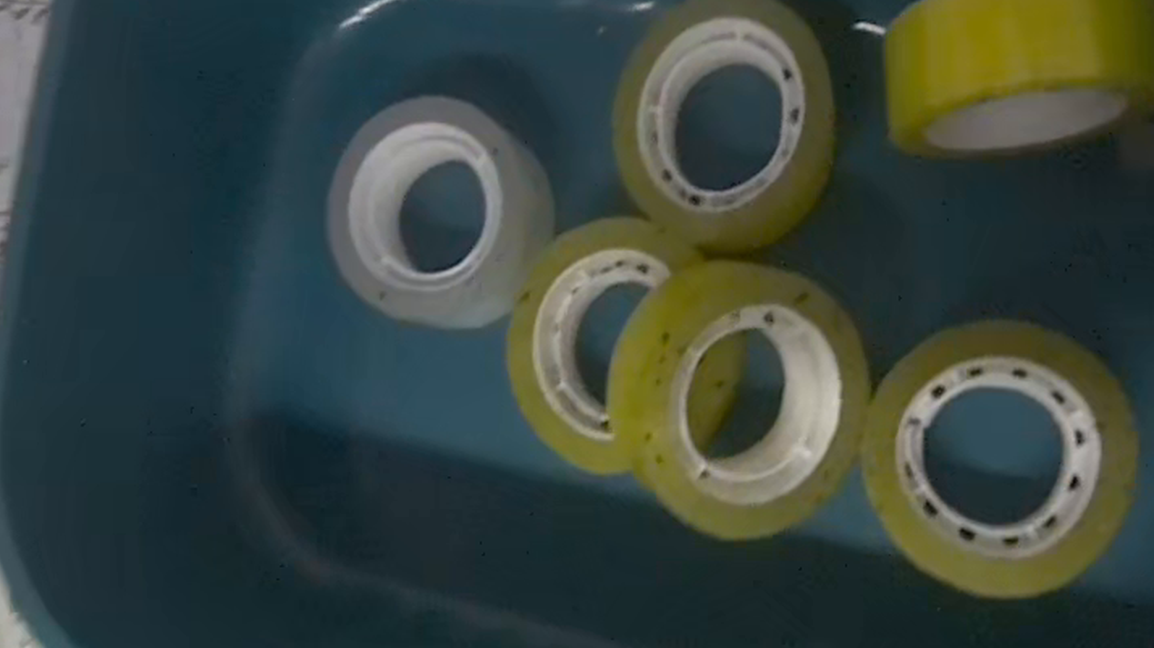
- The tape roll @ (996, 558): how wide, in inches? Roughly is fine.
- That'd be about 2 in.
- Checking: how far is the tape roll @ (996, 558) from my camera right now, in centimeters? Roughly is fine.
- The camera is 20 cm from the tape roll @ (996, 558).
